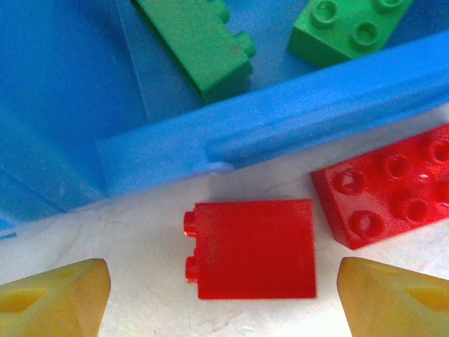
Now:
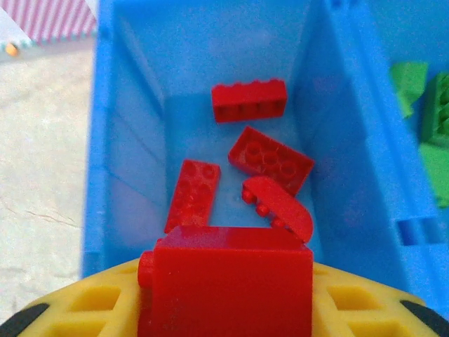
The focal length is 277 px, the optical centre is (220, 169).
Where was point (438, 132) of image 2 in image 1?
out of view
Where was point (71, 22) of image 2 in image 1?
out of view
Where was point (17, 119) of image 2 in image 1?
out of view
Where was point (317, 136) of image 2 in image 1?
out of view
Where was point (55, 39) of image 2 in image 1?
out of view
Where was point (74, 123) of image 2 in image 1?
out of view
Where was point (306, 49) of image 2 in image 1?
out of view
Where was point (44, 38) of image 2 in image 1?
out of view
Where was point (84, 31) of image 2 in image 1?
out of view
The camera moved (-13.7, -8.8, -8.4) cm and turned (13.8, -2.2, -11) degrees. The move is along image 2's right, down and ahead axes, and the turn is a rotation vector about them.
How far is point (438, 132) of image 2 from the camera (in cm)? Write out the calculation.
In image 1: out of view, so can't triangulate
Estimated depth ≈ 22.5 cm
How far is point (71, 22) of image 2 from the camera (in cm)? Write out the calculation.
In image 1: out of view, so can't triangulate
Estimated depth ≈ 31.6 cm
